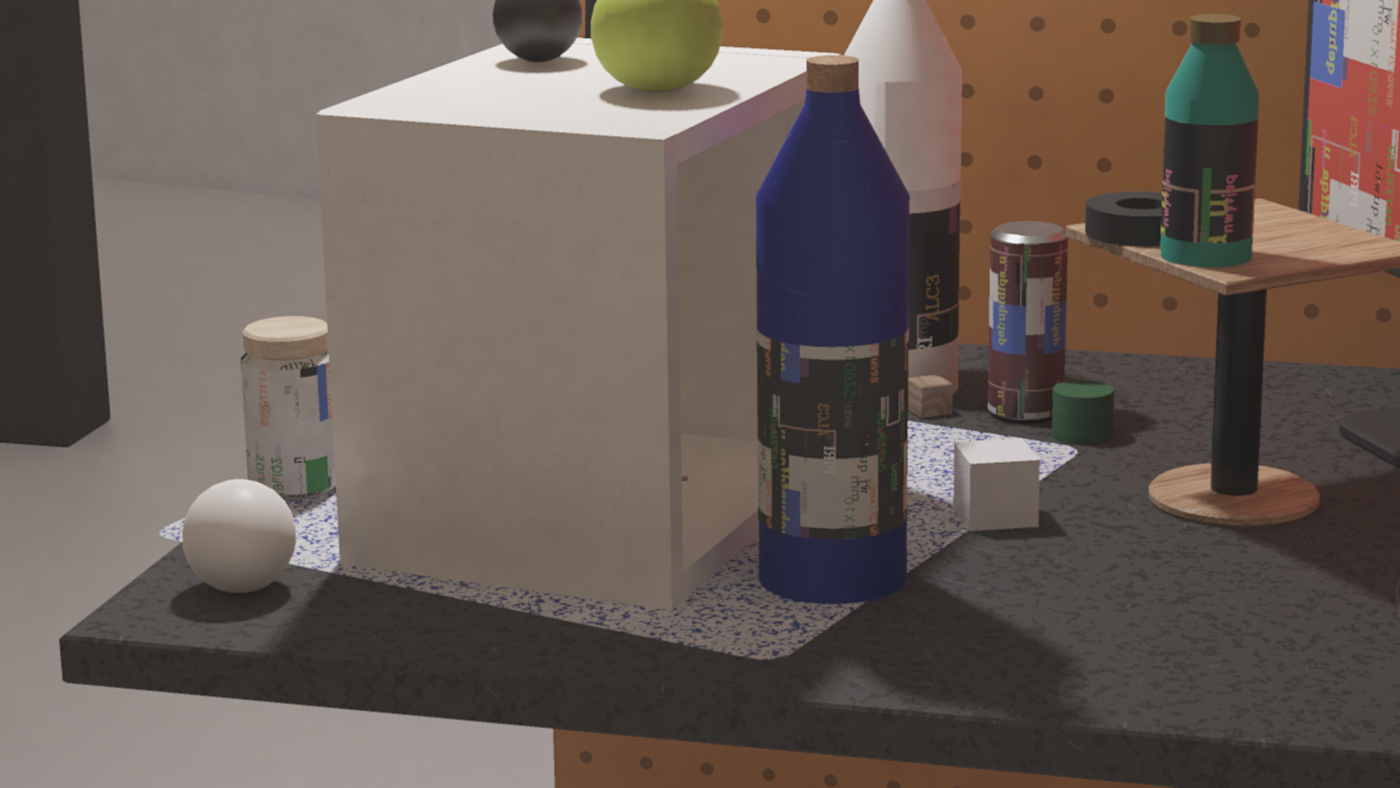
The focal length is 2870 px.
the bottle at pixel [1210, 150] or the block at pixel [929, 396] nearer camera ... the bottle
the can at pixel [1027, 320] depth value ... 6.5 ft
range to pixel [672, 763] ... 8.5 ft
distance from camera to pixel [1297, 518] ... 5.9 ft
